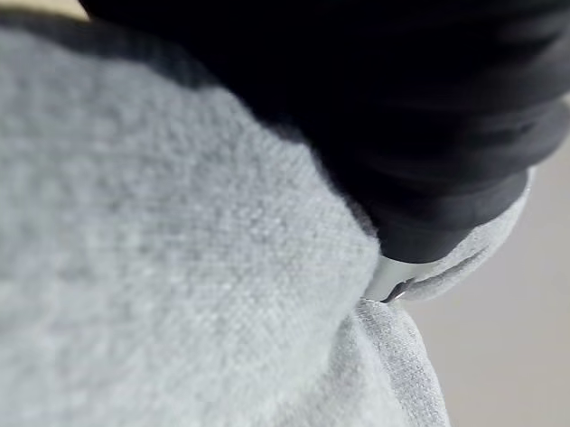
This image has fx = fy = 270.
1. From where the camera is, is point (241,129) the more distant one compared to point (4,359)? Reply YES or NO.
YES
2. How far is point (48,65) from me, looking through this camera, in inches?
2 inches
3. depth check: point (273,337) vs point (229,345), which is farther
Point (273,337)
4. How far off is point (237,182) from whoever took this picture, in inches?
2 inches
